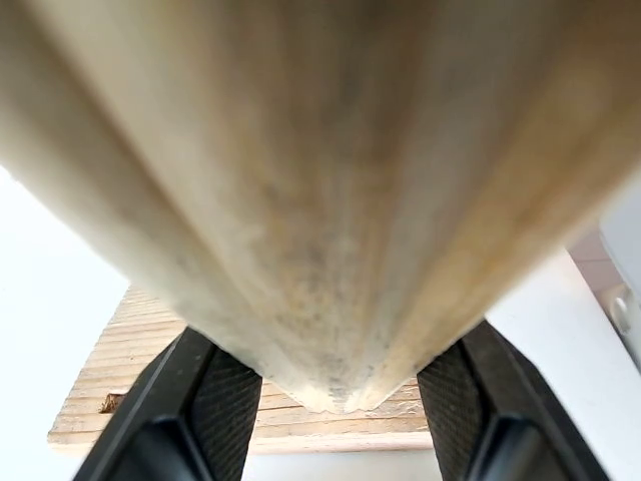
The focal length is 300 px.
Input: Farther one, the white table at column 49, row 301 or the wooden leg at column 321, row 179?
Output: The white table is further.
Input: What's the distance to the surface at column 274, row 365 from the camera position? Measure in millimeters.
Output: 73 mm.
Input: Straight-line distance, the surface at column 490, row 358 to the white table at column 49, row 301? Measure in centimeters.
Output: Just about 36.8 cm.
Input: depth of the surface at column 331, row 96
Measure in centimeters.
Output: Close to 3.6 cm.
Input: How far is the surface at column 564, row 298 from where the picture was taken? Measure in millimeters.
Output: That's 207 mm.
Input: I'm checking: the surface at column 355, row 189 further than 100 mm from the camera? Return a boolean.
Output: false
